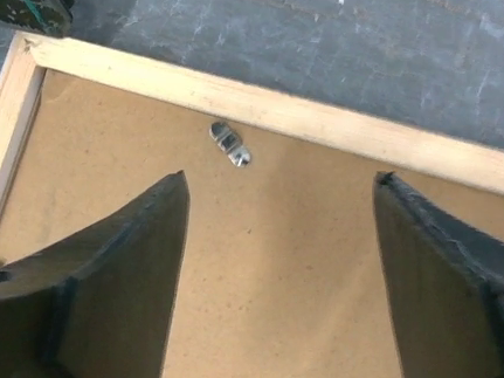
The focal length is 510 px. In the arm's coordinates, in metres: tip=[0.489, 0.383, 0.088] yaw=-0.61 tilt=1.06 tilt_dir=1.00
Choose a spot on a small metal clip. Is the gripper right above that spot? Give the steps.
Small metal clip: at (227, 139)
Spot straight below the gripper: (292, 193)
Gap right in the image ≈ -0.027 m
Gap up in the image ≈ 0.023 m
Image right, in the arm's axes = (cos(yaw), sin(yaw)) = (cos(-0.61), sin(-0.61)) = (0.820, -0.573)
Image up, in the arm's axes = (-sin(yaw), cos(yaw)) = (0.573, 0.820)
Move = gap right × image right + gap up × image up = -0.027 × (0.820, -0.573) + 0.023 × (0.573, 0.820) = (-0.009, 0.034) m
Goal = tip + move = (0.489, 0.383) + (-0.009, 0.034) = (0.480, 0.417) m
Length of the move = √((-0.009)² + 0.034²) = 0.035 m
Lined up (within 0.02 m)? 0.035 ≥ 0.02, so no
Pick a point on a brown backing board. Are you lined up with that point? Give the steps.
Brown backing board: at (282, 341)
Spot straight below the gripper: (292, 193)
Gap right in the image ≈ -0.004 m
Gap up in the image ≈ -0.060 m
Image right, in the arm's axes = (cos(yaw), sin(yaw)) = (cos(-0.61), sin(-0.61)) = (0.820, -0.573)
Image up, in the arm's axes = (-sin(yaw), cos(yaw)) = (0.573, 0.820)
Move = gap right × image right + gap up × image up = -0.004 × (0.820, -0.573) + (-0.060) × (0.573, 0.820) = (-0.038, -0.047) m
Goal = tip + move = (0.489, 0.383) + (-0.038, -0.047) = (0.451, 0.336) m
Length of the move = √((-0.038)² + (-0.047)²) = 0.060 m
Lined up (within 0.02 m)? 0.060 ≥ 0.02, so no
